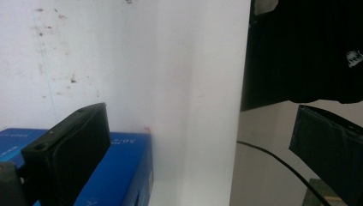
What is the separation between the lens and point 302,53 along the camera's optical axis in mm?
351

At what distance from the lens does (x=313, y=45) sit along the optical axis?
342 millimetres

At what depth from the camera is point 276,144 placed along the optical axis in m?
1.02

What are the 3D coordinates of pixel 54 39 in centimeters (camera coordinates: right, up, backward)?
(-18.3, 9.2, -26.5)

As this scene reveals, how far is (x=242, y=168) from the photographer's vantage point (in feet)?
3.50

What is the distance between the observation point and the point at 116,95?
287 millimetres

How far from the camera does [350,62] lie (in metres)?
0.33

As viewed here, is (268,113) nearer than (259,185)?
Yes

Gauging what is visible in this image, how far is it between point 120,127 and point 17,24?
0.20m

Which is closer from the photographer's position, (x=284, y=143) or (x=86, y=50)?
(x=86, y=50)

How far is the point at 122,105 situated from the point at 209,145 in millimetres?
154

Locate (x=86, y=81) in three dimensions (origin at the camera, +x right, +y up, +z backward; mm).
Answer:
(-145, 34, -282)

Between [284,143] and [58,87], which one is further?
[284,143]

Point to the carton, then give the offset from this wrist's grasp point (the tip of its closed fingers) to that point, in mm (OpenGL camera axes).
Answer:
(124, 171), offset (-75, -71, -100)

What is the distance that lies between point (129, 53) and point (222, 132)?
18.7 centimetres

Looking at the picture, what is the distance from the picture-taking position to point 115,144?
0.27 metres

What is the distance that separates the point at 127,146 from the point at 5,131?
0.21 meters

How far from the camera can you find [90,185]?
0.19 meters
